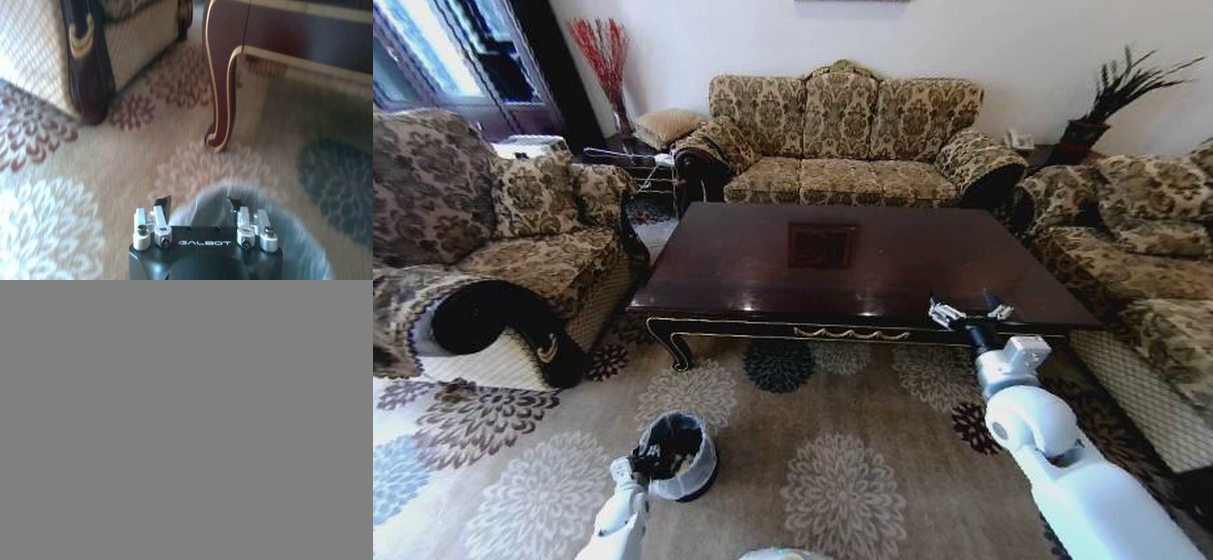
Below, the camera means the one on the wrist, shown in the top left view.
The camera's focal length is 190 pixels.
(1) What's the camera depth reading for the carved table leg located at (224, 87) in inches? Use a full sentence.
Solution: The distance from the camera to the carved table leg located at (224, 87) comes out to 24.8 in.
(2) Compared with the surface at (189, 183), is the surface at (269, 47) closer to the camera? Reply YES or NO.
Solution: YES
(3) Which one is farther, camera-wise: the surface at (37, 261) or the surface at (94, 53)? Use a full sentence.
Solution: In terms of distance to the camera, between the surface at (37, 261) and the surface at (94, 53) the larger belongs to the surface at (94, 53).
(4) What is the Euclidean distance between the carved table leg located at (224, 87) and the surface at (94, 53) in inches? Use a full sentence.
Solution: The actual distance between the carved table leg located at (224, 87) and the surface at (94, 53) is close to 19.5 in.
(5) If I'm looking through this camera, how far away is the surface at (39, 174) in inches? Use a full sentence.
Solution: Measured from the camera, the surface at (39, 174) is 26.1 in away.
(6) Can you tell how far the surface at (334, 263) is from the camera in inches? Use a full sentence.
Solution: The z-distance from the camera to the surface at (334, 263) is 19.9 in.
